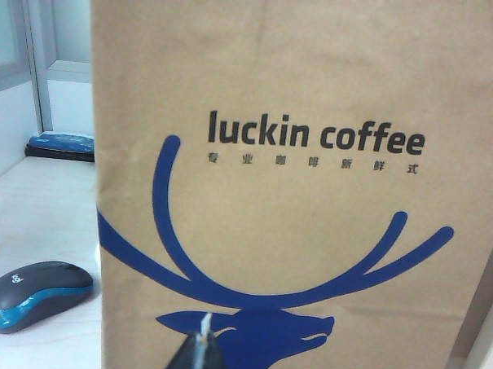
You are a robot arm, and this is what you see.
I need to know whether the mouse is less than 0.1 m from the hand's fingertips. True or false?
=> false
